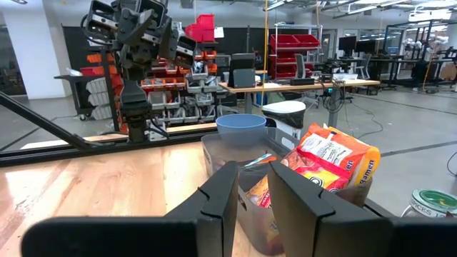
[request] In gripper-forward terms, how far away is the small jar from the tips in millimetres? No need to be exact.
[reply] About 92 mm.
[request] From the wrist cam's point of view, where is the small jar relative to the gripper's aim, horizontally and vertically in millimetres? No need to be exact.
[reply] Right 191 mm, then down 93 mm.
